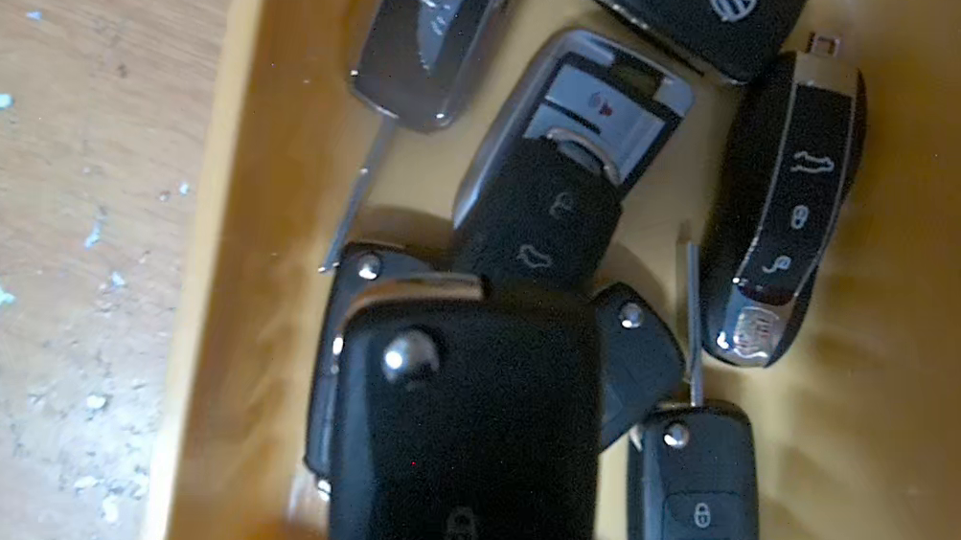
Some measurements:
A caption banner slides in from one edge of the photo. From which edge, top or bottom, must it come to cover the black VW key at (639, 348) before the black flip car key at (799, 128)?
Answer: bottom
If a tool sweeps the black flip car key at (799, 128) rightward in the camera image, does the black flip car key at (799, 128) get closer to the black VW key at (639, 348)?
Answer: no
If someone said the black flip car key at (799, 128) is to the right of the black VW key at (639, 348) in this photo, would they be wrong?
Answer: no
